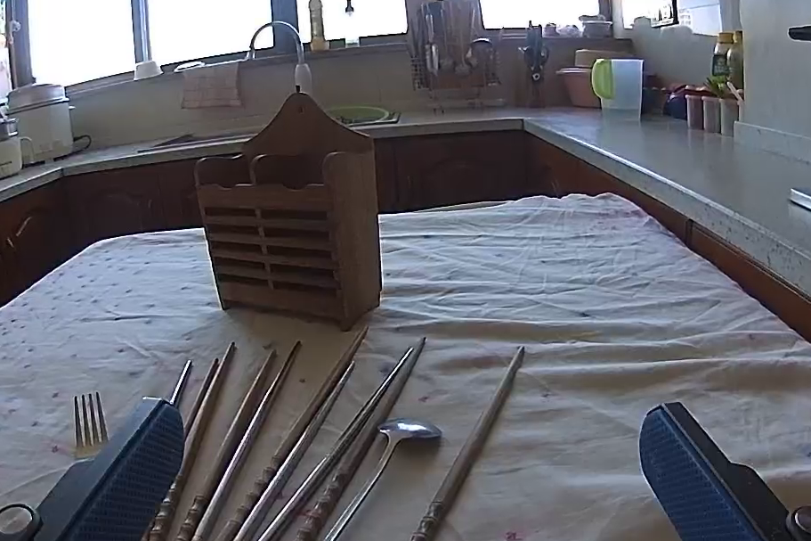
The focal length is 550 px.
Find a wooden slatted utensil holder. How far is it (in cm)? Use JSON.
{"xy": [296, 222], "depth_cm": 42.0}
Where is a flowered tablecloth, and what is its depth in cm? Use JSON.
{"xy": [665, 347], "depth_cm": 35.0}
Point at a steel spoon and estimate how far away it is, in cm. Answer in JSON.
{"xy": [344, 525], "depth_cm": 22.7}
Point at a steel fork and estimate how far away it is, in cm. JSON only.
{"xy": [91, 422], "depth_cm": 30.4}
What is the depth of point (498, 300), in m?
0.455
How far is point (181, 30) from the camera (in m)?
2.066
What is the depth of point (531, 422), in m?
0.295
